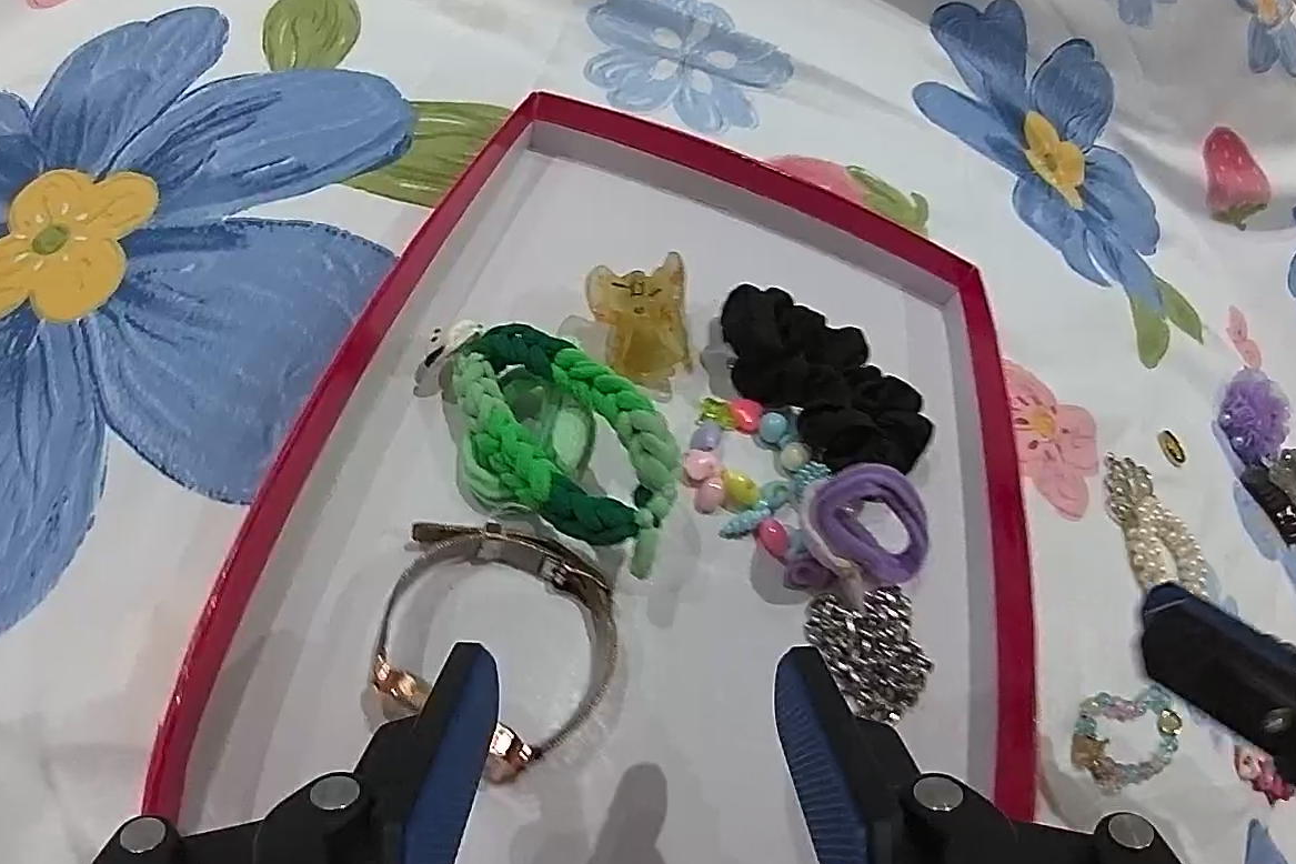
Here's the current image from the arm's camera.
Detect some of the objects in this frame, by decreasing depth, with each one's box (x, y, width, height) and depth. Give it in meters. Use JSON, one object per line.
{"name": "pearl bracelet", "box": [1105, 454, 105, 146], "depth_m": 0.271}
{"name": "black scrunchie", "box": [720, 284, 213, 189], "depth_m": 0.219}
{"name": "colorful bead bracelet", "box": [682, 398, 149, 162], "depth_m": 0.206}
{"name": "colorful bead bracelet", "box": [1071, 684, 112, 110], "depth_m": 0.200}
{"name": "silver metal chain", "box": [804, 585, 129, 139], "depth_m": 0.188}
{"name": "purple hair tie", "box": [805, 462, 125, 123], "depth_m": 0.182}
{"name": "green braided bracelet", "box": [445, 324, 235, 253], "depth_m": 0.176}

